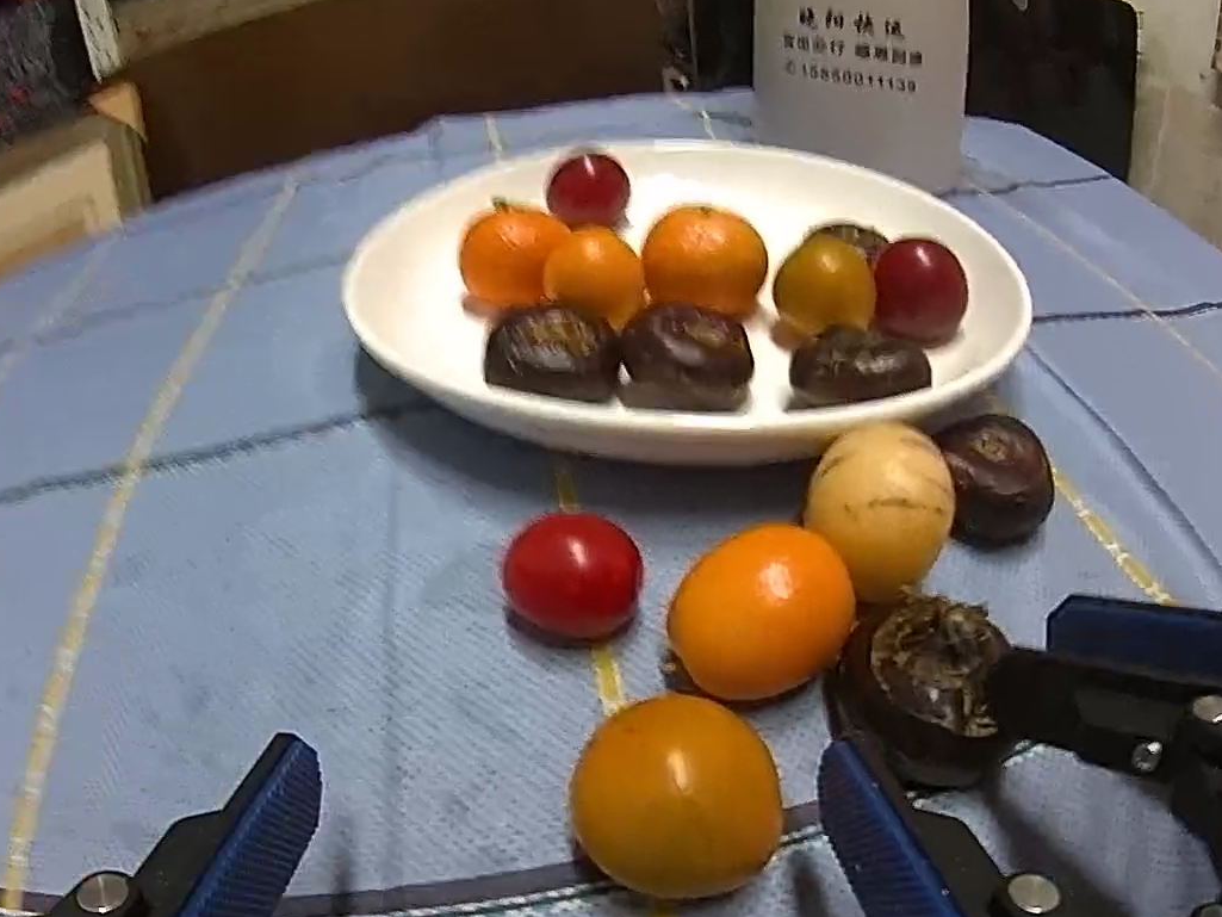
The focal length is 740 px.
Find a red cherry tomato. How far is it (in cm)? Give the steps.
Location: (574, 576)
Opposite edges: (501, 579), (643, 579)
Apparent span = 643 - 501 = 142 px
Actual span ≈ 3.2 cm
Distance from the camera = focal length * actual span / apparent span = 740 * 3.2 / 142 = 16.7 cm
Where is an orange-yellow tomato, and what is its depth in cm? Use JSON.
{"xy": [677, 797], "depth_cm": 11.3}
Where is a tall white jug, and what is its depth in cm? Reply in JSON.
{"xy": [866, 7], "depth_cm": 29.6}
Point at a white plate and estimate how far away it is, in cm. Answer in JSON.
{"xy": [401, 293], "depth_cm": 26.5}
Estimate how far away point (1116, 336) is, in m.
0.256
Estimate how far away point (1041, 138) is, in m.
0.440
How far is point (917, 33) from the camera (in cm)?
30.0
